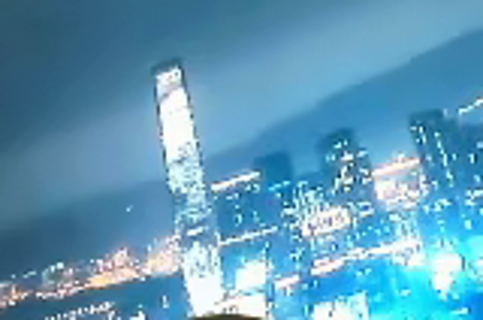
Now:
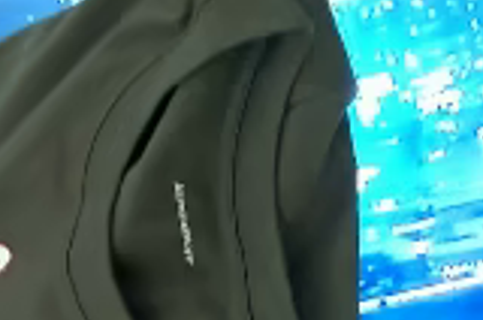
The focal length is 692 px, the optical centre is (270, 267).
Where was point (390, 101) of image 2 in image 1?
[461, 276]
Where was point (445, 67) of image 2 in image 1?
out of view
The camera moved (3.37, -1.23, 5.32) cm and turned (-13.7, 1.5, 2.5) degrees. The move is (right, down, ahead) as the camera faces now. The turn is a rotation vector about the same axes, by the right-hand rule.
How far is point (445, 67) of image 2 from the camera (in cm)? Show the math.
In image 1: out of view, so can't triangulate
Estimated depth ≈ 29.2 cm
